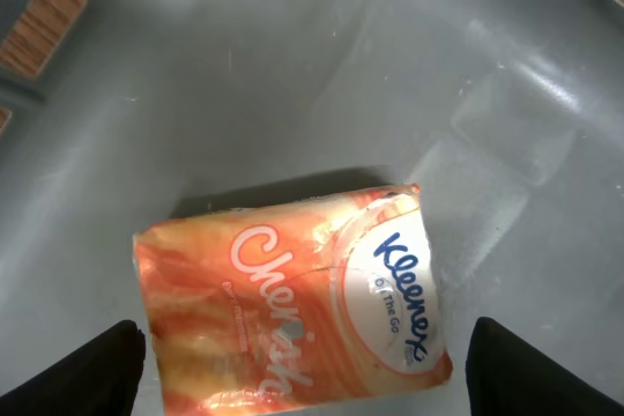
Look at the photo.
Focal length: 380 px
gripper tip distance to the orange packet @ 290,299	1.3 centimeters
